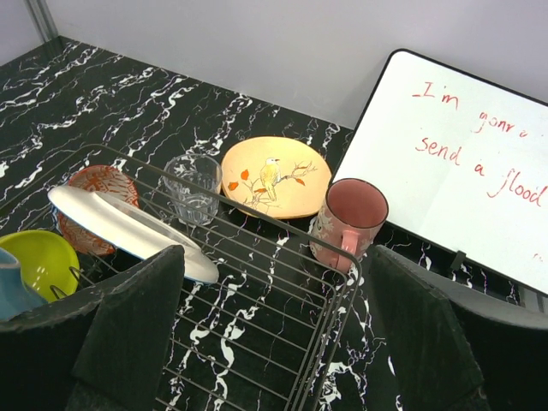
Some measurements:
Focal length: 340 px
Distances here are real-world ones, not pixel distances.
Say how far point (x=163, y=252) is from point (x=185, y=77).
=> 75.1 cm
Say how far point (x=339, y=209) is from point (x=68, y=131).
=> 52.9 cm
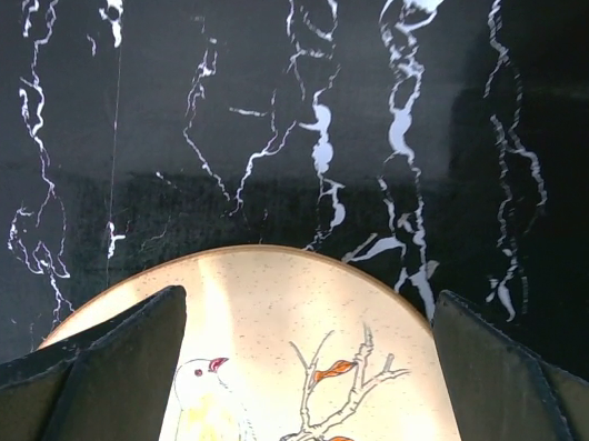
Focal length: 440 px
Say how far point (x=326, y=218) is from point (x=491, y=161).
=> 7.3 cm
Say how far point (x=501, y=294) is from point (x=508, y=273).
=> 0.9 cm
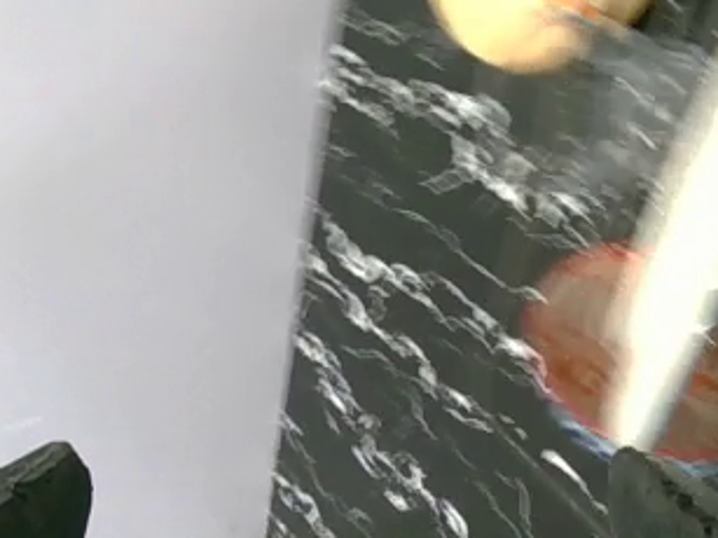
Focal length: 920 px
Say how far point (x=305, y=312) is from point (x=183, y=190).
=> 16.5 cm
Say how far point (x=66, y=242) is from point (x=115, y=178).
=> 6.1 cm
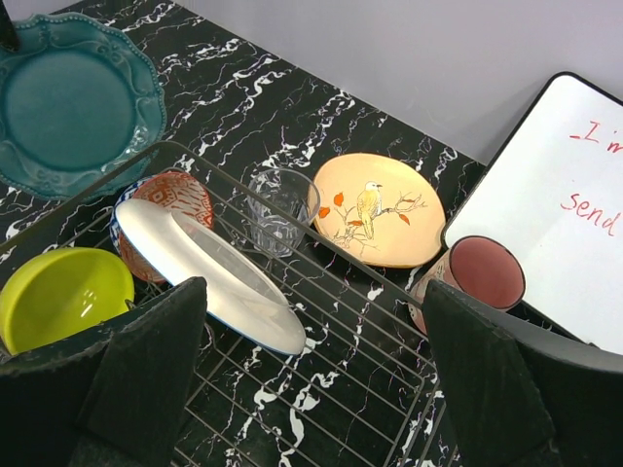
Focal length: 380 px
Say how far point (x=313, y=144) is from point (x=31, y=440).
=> 58.6 cm
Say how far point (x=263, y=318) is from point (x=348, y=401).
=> 20.0 cm
